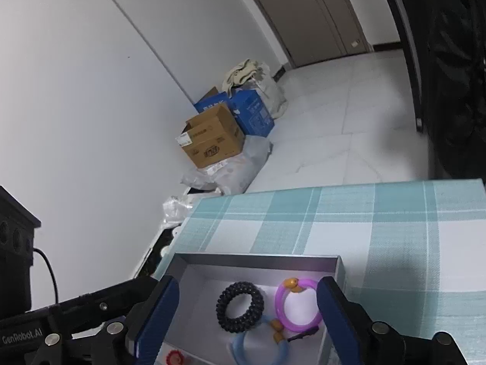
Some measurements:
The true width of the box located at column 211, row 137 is 28.7 cm.
